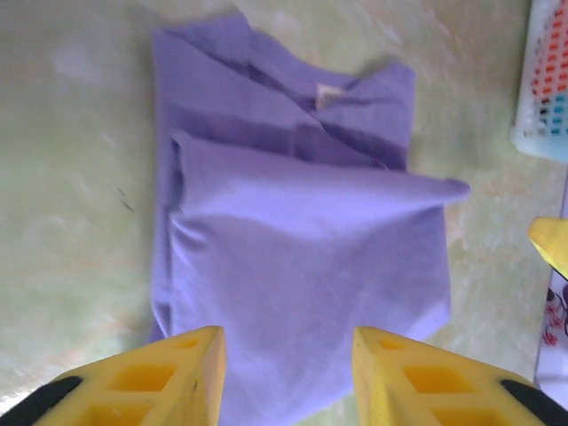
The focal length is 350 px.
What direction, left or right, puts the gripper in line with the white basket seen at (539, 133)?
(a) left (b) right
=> b
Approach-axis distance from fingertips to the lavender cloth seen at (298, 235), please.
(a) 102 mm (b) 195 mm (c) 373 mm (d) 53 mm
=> a
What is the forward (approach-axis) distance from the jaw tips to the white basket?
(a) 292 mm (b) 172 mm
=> a
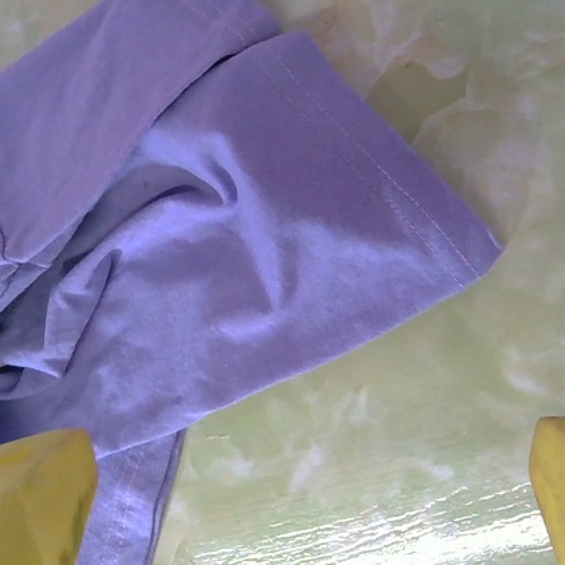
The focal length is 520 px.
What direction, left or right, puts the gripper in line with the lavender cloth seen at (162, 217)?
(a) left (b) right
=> a
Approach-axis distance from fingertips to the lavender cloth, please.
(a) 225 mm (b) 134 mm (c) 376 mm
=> b
